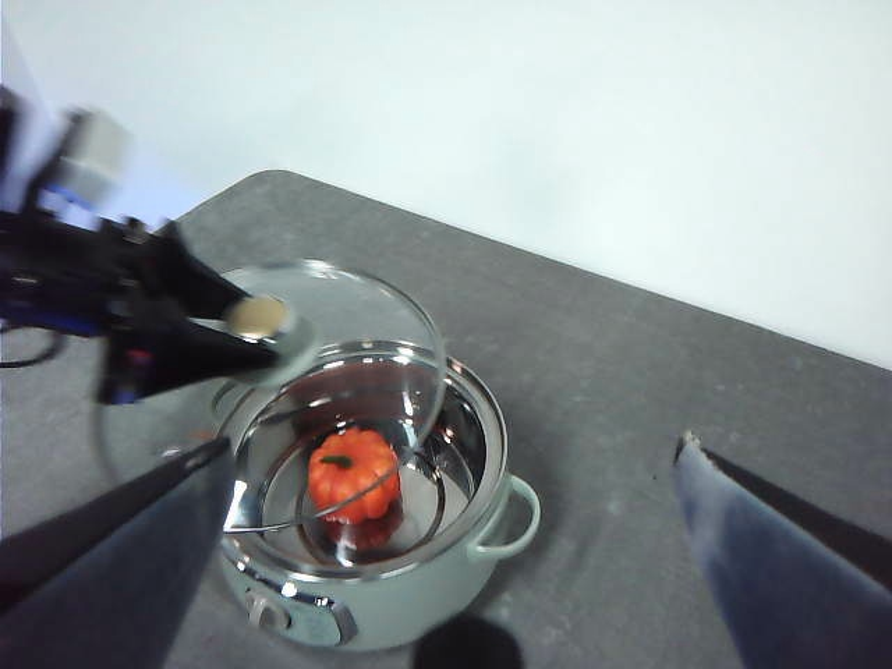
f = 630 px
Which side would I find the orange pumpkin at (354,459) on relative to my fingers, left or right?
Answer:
left
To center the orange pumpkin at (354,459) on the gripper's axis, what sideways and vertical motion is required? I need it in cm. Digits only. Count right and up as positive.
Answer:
-8.5, -21.7
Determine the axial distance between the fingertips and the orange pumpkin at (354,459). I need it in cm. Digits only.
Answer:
33.6
